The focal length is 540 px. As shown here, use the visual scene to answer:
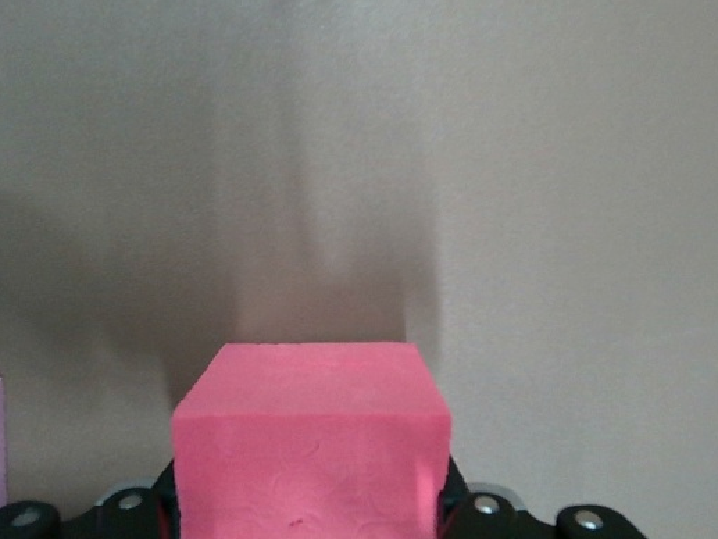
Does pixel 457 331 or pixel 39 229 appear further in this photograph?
pixel 457 331

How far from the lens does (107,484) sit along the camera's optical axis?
17.2 cm

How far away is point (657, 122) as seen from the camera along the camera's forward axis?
0.590 ft

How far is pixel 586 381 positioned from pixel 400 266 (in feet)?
0.263

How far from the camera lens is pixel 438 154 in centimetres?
17.1

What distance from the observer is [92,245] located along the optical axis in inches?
6.32

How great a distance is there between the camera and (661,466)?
7.90 inches

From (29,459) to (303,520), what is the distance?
0.359 ft

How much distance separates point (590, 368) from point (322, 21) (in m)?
0.146

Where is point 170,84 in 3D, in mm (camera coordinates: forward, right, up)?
(157, -56, 55)

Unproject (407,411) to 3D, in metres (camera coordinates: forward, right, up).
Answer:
(0.111, 0.010, -0.029)

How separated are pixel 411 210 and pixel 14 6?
5.06 inches

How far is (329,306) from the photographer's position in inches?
6.83

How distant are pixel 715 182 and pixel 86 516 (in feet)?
0.688

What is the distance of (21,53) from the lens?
15.0 centimetres

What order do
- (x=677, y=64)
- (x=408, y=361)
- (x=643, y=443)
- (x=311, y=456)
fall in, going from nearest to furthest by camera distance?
(x=311, y=456)
(x=408, y=361)
(x=677, y=64)
(x=643, y=443)

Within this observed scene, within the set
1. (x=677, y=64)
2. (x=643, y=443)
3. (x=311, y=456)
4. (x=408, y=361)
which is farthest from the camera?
(x=643, y=443)

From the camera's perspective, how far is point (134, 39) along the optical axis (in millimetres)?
154

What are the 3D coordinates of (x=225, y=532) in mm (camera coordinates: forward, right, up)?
(109, -27, -54)

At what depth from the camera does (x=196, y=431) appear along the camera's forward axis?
0.348ft

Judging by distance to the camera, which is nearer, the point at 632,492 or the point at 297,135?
the point at 297,135

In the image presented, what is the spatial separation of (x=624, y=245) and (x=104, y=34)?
0.177 meters

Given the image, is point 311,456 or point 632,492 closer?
point 311,456
